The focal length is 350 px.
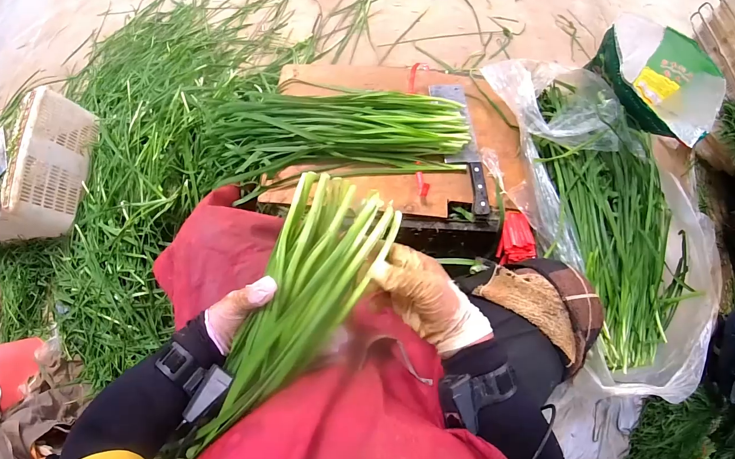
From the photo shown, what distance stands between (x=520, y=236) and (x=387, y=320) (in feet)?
0.94

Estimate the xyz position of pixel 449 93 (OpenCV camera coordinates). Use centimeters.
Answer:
(16.2, -26.8, 63.8)

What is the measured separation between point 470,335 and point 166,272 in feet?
1.37

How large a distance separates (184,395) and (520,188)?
61.0 centimetres

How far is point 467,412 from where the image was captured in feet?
0.98

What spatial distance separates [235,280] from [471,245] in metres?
0.58

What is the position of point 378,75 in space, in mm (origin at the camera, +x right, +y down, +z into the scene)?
(26, -313, 662)

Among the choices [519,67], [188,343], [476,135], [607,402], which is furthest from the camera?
[607,402]

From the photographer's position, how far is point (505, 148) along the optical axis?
63.4cm

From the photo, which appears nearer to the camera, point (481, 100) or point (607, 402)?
point (481, 100)

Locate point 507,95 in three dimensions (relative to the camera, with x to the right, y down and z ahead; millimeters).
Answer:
(245, -235, 544)

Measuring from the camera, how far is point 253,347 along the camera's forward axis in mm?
306

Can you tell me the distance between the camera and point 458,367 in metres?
0.35

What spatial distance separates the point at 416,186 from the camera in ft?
2.04

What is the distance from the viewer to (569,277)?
0.44 m

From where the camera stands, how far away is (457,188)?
0.60 meters

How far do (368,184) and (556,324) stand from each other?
0.39 meters

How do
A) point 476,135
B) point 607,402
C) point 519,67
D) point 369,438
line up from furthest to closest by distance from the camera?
point 607,402
point 476,135
point 519,67
point 369,438

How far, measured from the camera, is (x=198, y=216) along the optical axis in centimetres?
43.3

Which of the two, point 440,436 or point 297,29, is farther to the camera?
point 297,29

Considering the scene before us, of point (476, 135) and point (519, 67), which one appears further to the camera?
point (476, 135)

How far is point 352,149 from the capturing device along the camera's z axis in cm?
59.0

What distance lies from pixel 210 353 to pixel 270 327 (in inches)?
3.28
